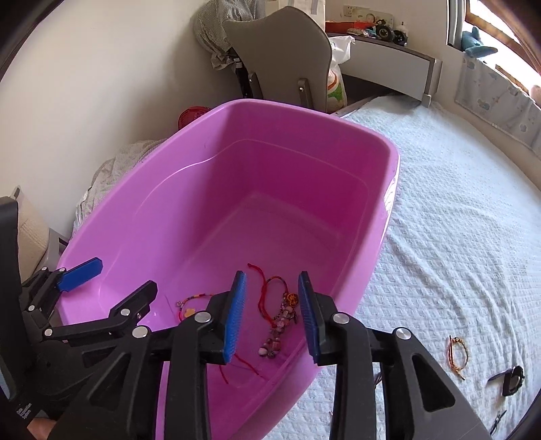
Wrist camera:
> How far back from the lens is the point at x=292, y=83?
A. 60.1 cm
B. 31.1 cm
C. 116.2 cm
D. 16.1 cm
A
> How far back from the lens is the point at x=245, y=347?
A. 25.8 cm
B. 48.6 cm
A
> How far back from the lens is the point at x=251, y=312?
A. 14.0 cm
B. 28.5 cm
B
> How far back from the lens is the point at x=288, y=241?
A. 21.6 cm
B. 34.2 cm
B
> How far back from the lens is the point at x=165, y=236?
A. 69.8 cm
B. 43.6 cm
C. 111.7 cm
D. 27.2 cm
D
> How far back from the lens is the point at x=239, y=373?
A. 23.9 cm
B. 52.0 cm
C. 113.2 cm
A
